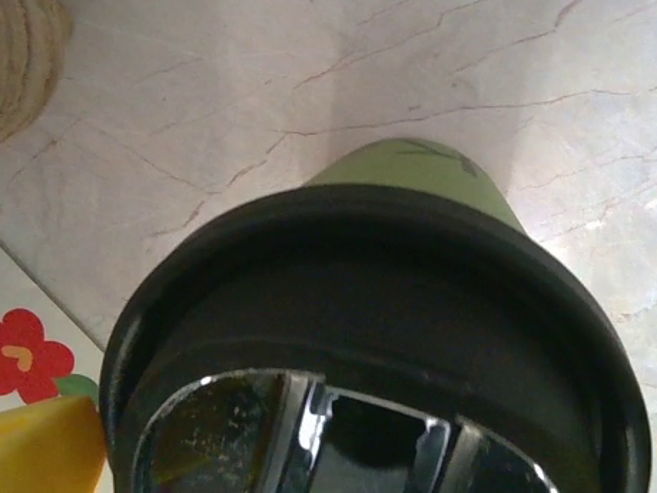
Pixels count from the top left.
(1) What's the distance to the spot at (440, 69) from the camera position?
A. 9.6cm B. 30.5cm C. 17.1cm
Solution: C. 17.1cm
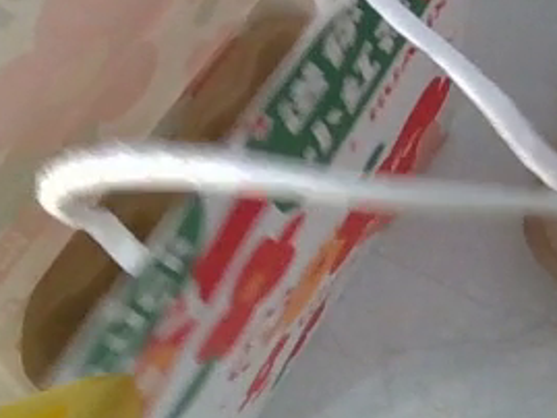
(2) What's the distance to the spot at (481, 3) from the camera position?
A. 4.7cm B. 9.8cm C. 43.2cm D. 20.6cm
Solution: C. 43.2cm
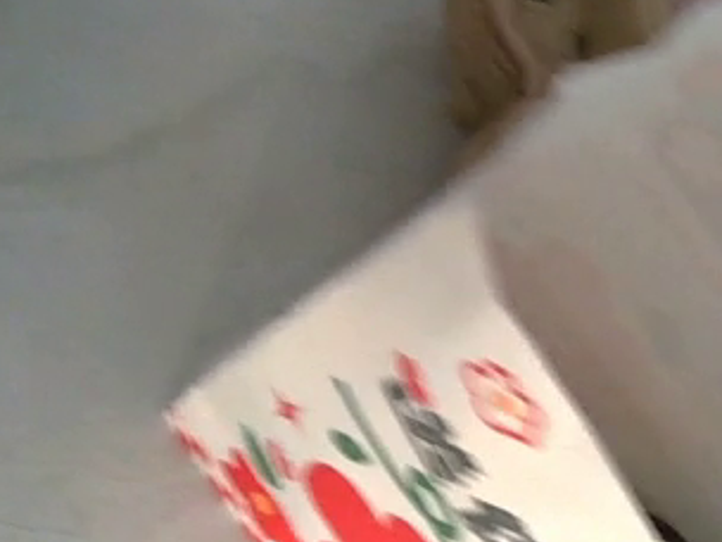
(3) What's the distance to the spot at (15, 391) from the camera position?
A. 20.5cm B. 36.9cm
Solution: B. 36.9cm
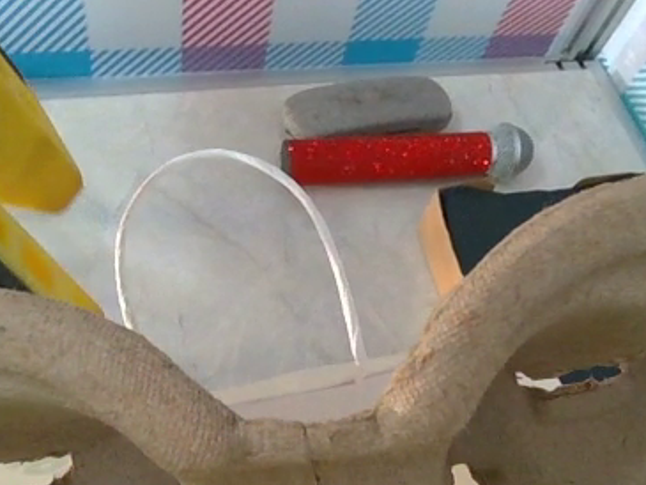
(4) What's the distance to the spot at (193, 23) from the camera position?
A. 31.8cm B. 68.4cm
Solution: B. 68.4cm
